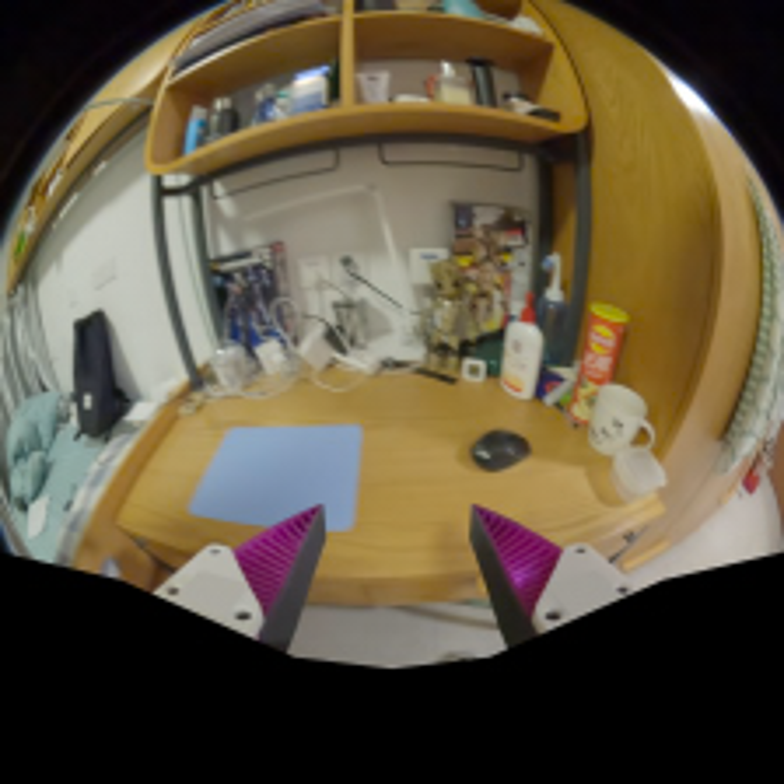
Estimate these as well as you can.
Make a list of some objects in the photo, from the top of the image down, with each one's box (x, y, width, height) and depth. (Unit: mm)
blue bottle: [536, 252, 38, 116]; 587 mm
white bottle: [500, 290, 42, 109]; 508 mm
red chip canister: [570, 304, 60, 120]; 382 mm
white power strip: [332, 350, 50, 24]; 661 mm
small white box: [462, 357, 24, 25]; 626 mm
white mug: [588, 385, 66, 70]; 363 mm
blue mouse pad: [189, 427, 171, 105]; 442 mm
black computer mouse: [472, 430, 60, 42]; 421 mm
translucent plastic cup: [612, 448, 56, 52]; 329 mm

